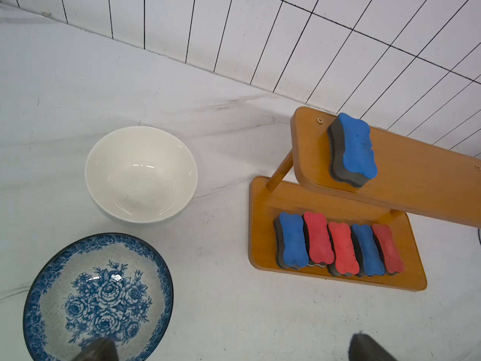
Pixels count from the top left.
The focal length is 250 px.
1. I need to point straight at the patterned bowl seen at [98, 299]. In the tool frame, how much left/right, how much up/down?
13.1 centimeters left, 11.4 centimeters down
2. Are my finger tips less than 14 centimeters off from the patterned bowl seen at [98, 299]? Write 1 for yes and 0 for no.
0
